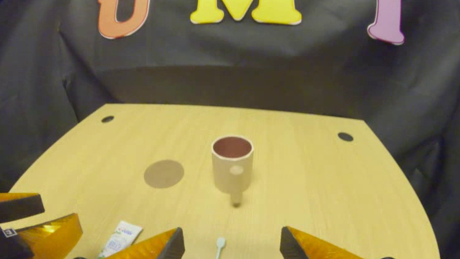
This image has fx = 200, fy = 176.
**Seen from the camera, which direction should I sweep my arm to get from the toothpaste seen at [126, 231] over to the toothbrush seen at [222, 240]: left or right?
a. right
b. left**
a.

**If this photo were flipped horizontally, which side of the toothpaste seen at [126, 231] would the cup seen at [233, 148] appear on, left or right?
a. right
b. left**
b.

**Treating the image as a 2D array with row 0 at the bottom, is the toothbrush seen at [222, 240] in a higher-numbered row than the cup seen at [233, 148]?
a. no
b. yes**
a.

